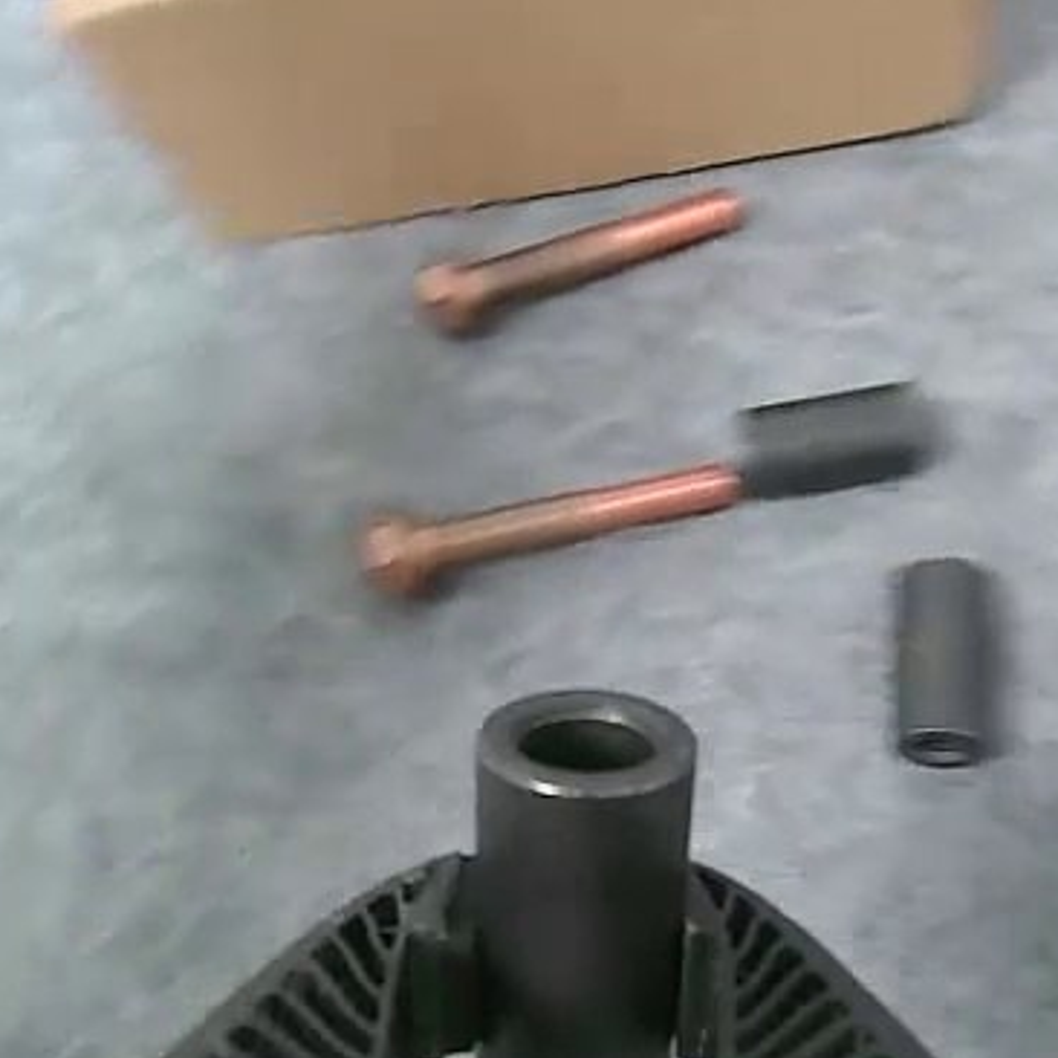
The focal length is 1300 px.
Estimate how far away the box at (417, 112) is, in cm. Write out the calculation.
True span ≈ 18.3 cm
Edge pixels: (119, 112), (964, 112)
Apparent span = 964 − 119 = 845 px
Distance = focal length × true span ÷ apparent span = 1300 × 18.3 ÷ 845 = 28.2 cm
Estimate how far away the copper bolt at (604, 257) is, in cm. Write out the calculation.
True span ≈ 7.3 cm
Edge pixels: (424, 306), (740, 221)
Apparent span = √((740 − 424)² + (306 − 221)²) = 327 px
Distance = focal length × true span ÷ apparent span = 1300 × 7.3 ÷ 327 = 29.0 cm
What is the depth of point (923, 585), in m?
0.234
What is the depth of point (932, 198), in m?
0.290
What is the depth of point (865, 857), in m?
0.231
